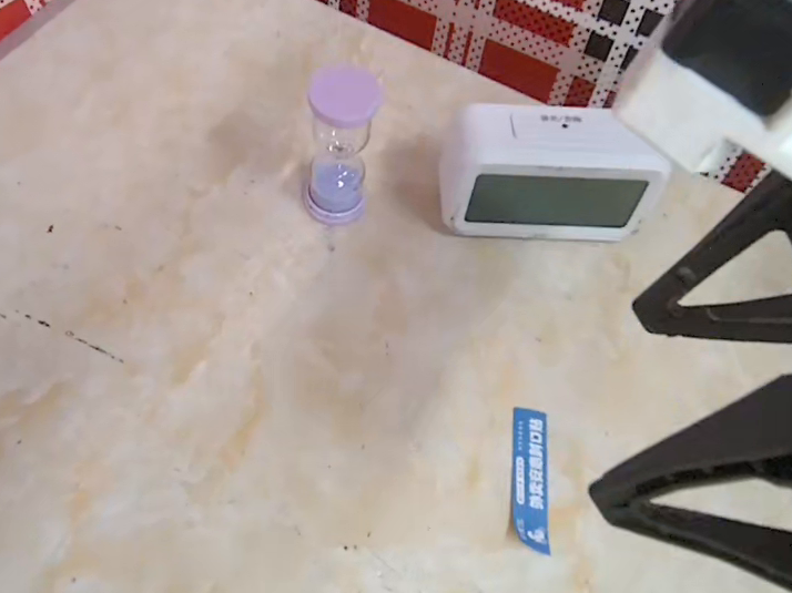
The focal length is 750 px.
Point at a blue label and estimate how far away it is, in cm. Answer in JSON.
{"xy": [534, 470], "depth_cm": 42.7}
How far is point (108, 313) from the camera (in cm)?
47.2
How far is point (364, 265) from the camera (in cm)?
50.0
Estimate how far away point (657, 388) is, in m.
0.459
